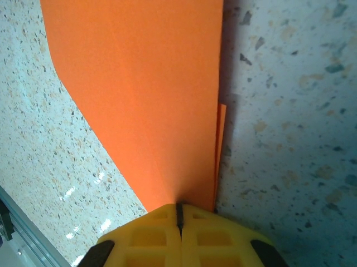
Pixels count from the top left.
To point right at the paper at (145, 83), I need to shift 0.5 inches left and 2.1 inches up.
Counting only the direction the gripper points, the paper at (145, 83) is ahead of the jaw tips by 0.4 inches.
